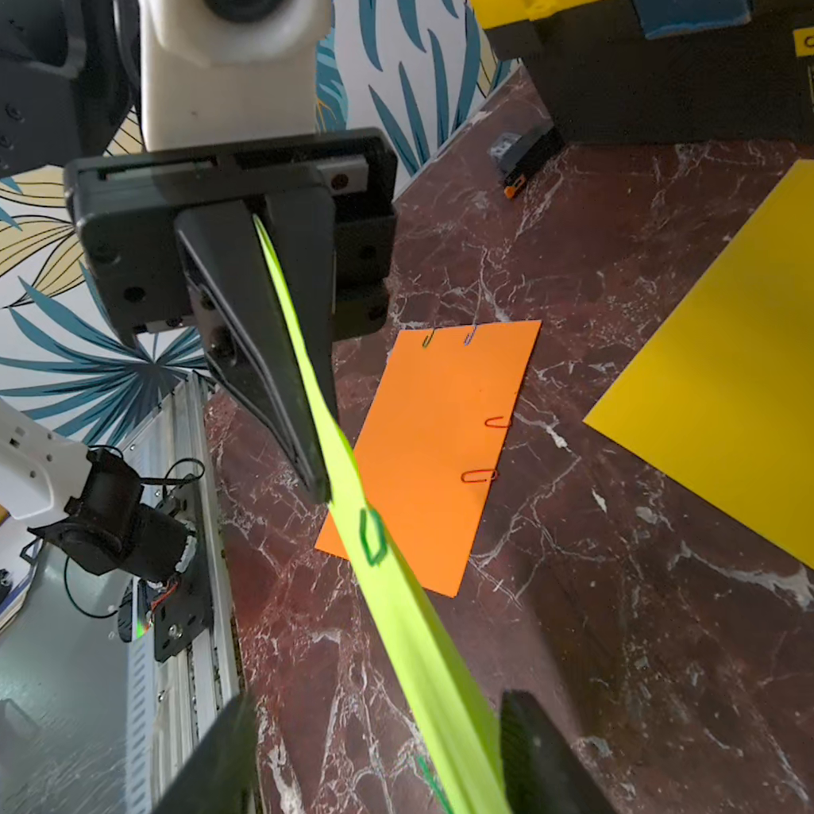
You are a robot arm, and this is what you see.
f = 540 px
**Do I correct left or right to get aligned with the orange document near 444,403? Reply in plain English.**
Confirmed: right.

**Please estimate how far the orange document near 444,403 lies ahead of the gripper tips along its pointing axis. Reply in plain English.**
That'd be 339 millimeters.

